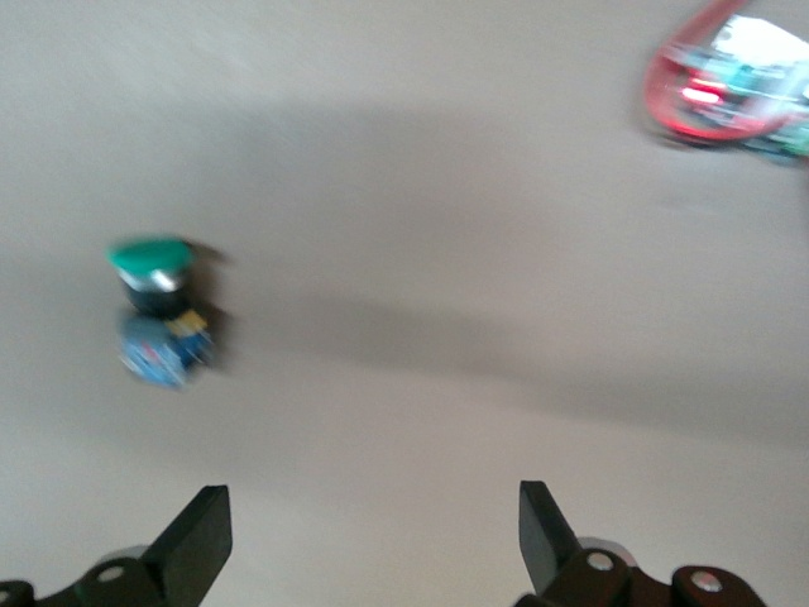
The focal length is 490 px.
To grab the small circuit board near (745, 90), do I steer left or right?
A: left B: right
Answer:
B
Approach-axis distance from fingertips to the small circuit board near (745, 90), please.
A: 2.9 cm B: 0.6 cm C: 1.4 cm
Answer:
A
